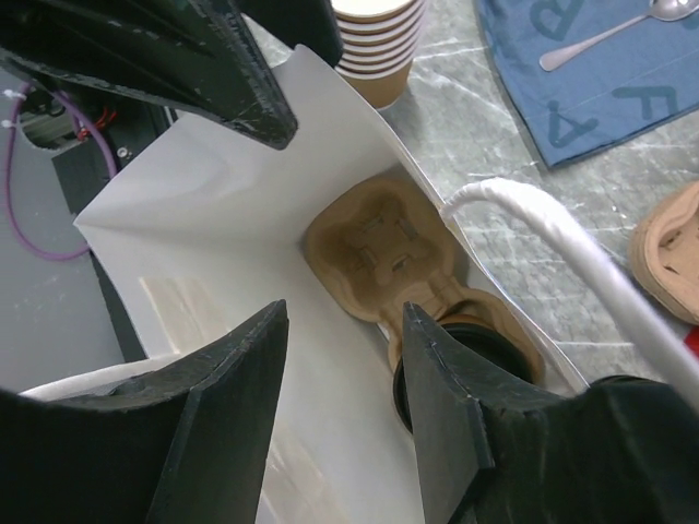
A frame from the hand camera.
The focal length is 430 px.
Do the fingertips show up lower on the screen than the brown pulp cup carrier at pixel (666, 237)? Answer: yes
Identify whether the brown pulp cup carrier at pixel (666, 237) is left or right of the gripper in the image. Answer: right
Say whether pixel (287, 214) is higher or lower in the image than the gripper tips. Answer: higher
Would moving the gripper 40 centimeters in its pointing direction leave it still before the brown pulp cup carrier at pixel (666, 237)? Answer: no
